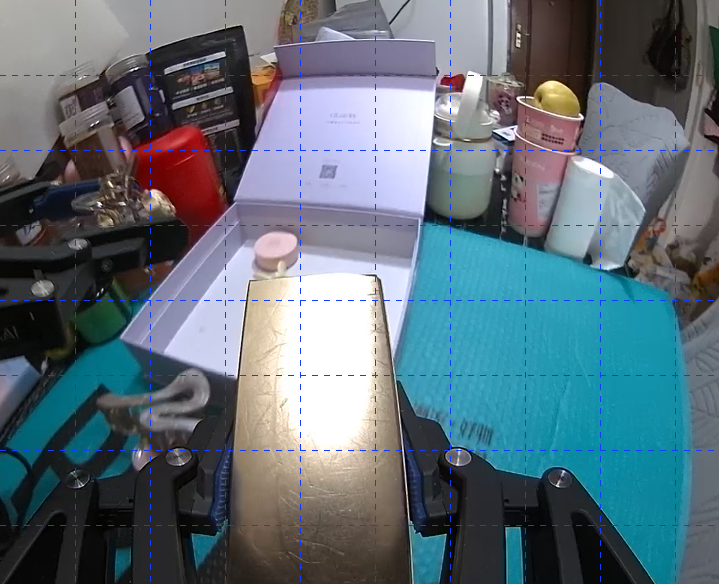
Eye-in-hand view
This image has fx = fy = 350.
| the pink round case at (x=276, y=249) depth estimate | 37.5 cm |
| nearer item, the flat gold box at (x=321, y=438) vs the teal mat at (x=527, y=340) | the flat gold box |
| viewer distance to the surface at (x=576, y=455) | 22.1 cm |
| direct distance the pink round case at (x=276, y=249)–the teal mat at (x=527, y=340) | 27.5 cm |
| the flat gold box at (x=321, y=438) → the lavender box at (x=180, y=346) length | 28.0 cm |
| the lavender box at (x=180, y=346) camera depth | 30.9 cm |
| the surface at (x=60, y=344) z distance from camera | 7.2 cm |
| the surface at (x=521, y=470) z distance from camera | 22.0 cm |
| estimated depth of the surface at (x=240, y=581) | 5.9 cm |
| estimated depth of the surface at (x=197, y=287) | 34.5 cm |
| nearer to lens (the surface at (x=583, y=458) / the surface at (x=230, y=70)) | the surface at (x=583, y=458) |
